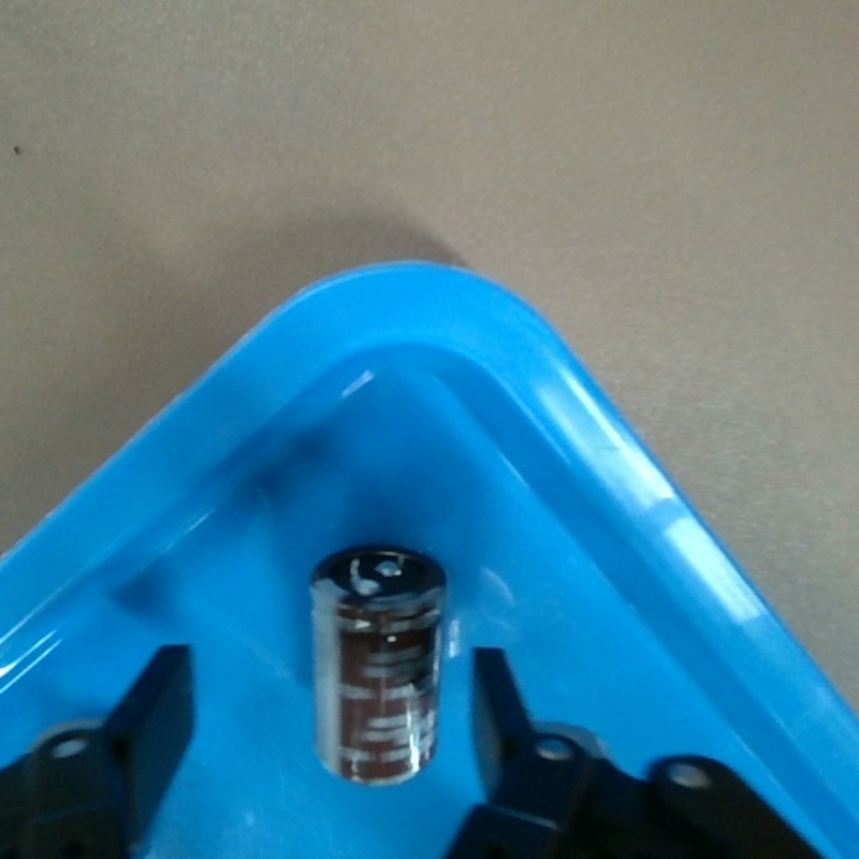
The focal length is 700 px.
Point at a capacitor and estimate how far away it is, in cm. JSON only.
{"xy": [378, 597], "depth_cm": 14.5}
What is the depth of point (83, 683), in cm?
18.2
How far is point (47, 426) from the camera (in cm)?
16.6
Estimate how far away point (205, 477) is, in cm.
13.6
